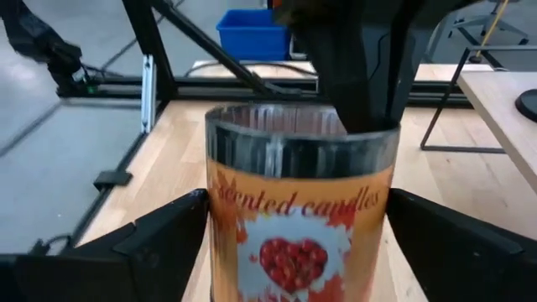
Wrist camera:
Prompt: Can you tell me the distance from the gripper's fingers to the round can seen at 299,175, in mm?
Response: 33 millimetres

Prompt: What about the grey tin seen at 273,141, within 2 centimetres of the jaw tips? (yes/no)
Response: no

